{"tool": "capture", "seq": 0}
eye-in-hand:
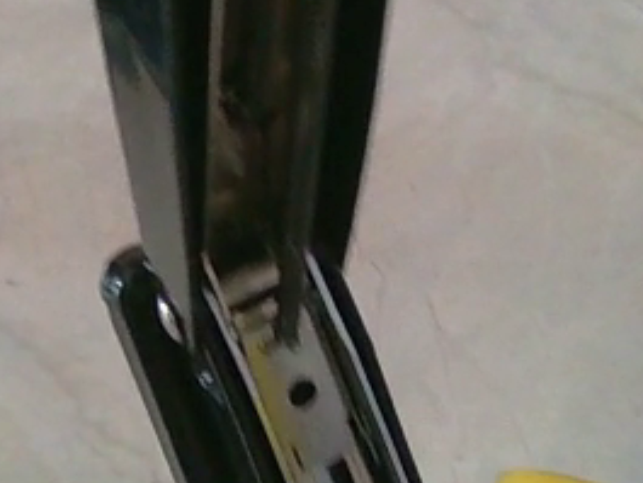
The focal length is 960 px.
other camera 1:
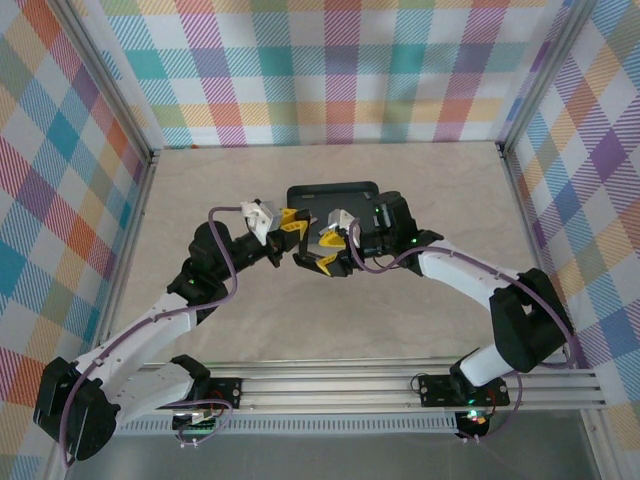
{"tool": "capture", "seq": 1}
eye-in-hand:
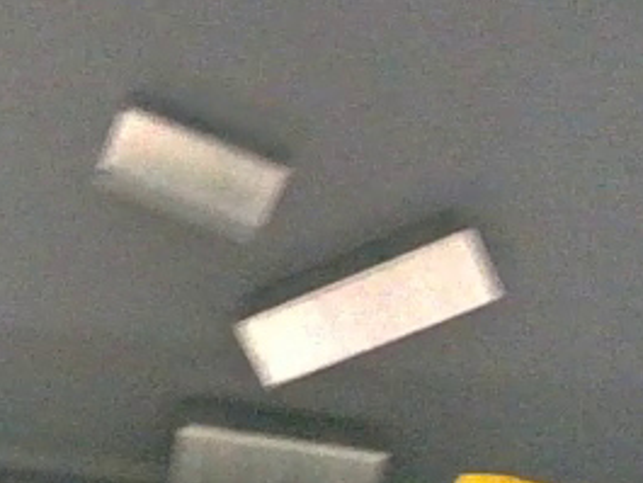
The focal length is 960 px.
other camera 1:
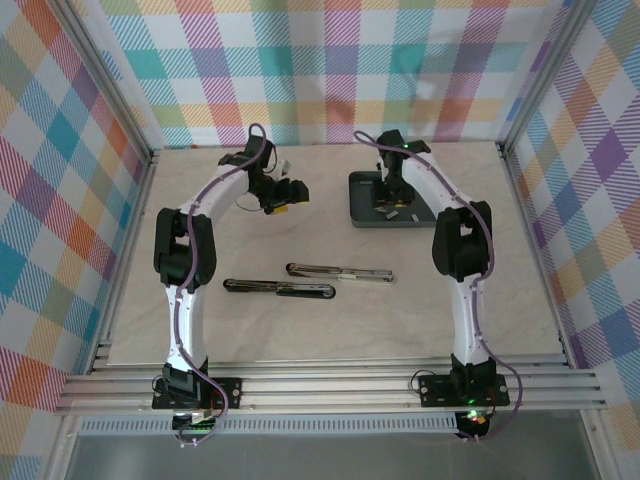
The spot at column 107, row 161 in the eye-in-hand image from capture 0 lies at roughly 37.9 cm from the camera.
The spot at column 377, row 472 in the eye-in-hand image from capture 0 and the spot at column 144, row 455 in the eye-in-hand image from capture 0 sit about 20.0 cm from each other.
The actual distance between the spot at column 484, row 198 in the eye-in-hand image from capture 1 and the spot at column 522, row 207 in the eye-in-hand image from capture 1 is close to 0.6 cm.
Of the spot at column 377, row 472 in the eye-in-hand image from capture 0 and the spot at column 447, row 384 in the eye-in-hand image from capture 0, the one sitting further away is the spot at column 447, row 384 in the eye-in-hand image from capture 0.
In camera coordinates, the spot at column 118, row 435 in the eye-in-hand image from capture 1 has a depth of 15.4 cm.
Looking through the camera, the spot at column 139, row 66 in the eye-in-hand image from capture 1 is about 13.6 cm away.
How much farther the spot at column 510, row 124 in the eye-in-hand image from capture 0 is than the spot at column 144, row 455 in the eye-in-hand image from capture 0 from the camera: 7.6 cm.
